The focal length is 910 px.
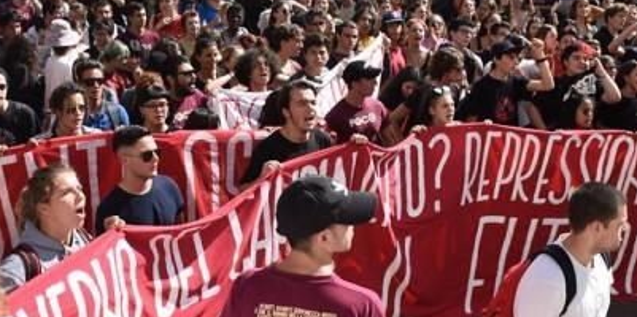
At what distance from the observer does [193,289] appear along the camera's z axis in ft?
14.5

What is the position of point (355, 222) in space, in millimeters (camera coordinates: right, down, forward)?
(118, 208, 2954)

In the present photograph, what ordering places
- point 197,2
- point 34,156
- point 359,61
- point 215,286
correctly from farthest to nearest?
point 197,2 > point 359,61 > point 34,156 > point 215,286

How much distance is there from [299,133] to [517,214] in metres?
1.57

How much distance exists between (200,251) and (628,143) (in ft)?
10.3

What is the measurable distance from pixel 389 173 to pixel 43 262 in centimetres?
237

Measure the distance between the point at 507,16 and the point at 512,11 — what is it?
0.16 meters

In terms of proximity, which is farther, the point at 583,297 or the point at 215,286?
the point at 215,286

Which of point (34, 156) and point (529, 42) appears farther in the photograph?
point (529, 42)

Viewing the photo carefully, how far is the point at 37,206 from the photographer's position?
13.0 ft

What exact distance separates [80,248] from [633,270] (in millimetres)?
4010

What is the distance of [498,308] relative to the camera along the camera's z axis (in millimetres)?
3612

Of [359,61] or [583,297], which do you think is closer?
[583,297]

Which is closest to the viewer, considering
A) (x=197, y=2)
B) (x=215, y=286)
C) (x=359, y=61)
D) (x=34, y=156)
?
(x=215, y=286)

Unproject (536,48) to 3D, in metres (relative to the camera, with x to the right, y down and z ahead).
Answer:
(1.78, -0.90, 7.46)

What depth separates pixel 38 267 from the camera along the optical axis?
12.5 ft

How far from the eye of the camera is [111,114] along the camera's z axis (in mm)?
6497

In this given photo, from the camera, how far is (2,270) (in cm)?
367

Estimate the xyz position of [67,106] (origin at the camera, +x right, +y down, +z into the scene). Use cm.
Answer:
(-160, -33, 583)

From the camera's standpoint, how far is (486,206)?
5942mm

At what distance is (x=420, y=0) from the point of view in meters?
10.7

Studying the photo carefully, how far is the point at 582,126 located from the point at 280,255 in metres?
2.84

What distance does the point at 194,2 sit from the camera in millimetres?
12055
